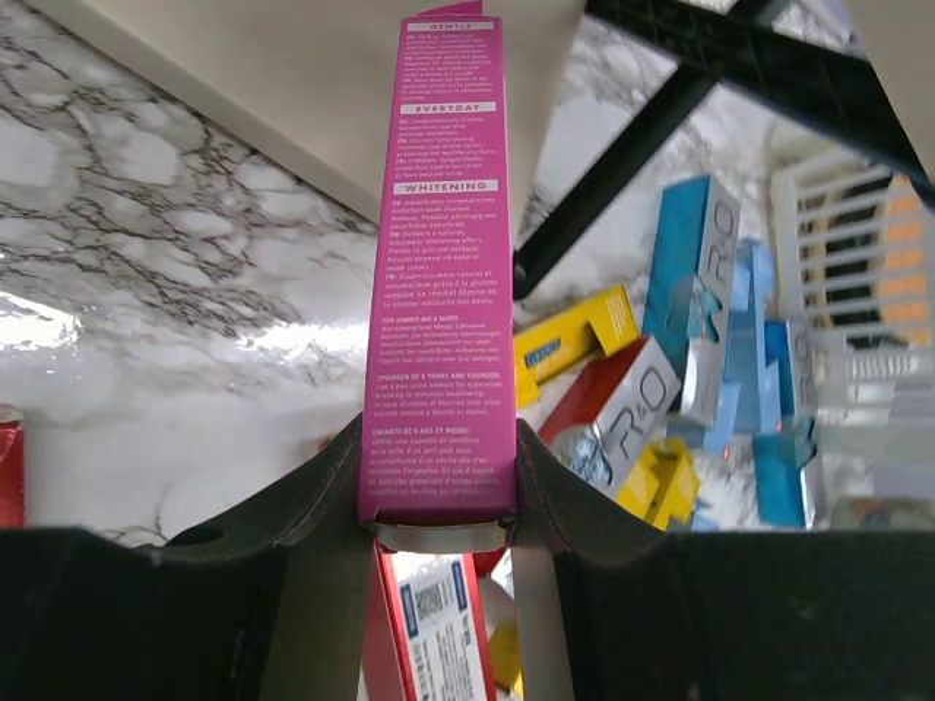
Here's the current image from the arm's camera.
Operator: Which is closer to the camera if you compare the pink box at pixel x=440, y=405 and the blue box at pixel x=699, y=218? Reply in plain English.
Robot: For the pink box at pixel x=440, y=405 versus the blue box at pixel x=699, y=218, closer to the camera is the pink box.
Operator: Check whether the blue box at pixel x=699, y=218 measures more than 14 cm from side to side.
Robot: no
